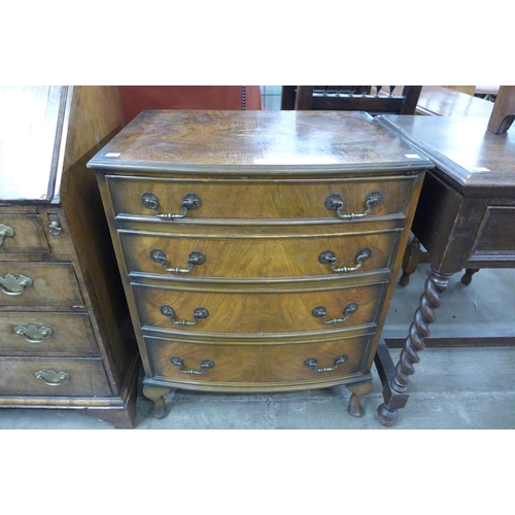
Prompt: What's the camera depth reading for the point at (175, 374)? No need to be exact.
Response: 1101 mm.

Prompt: I want to know how far the point at (22, 95) is from the camera. No need to be exact.
Response: 871 mm.

Prompt: How far does the top drawer @ (259, 198) lie from the point of view of this shot? No need to be exact.
Response: 836 mm.

Prompt: What depth does the camera see the chest of drawers top @ (259, 144) at? No need to be exact.
Response: 902 mm.

Prompt: So how far is the bow front chest of drawers @ (258, 244) from the brass drawer pull plate @ (185, 205)? No need to be exact.
Response: 157 mm.

Prompt: Distance of the chest of drawers top @ (259, 144) relative to the point at (22, 95)? No need to be exact.
Response: 456 mm.

Prompt: how far between the point at (339, 405) and the top drawer @ (259, 198)
No need to be exact.
Response: 695 mm.

Prompt: Is the point at (339, 405) nearer to the camera than the bow front chest of drawers @ (258, 244), or the other way round?
Response: The bow front chest of drawers @ (258, 244).

